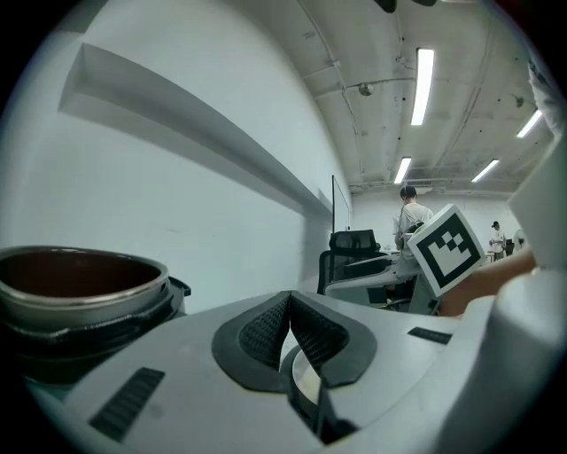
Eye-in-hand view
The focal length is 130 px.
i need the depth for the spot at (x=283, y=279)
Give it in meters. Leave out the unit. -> 0.978
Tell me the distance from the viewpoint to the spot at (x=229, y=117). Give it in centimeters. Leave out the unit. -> 40.6
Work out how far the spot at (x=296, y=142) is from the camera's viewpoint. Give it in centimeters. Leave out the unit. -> 86.5
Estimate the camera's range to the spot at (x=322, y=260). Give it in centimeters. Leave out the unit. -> 99.8
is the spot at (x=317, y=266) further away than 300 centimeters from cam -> No
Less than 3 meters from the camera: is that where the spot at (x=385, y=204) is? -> No
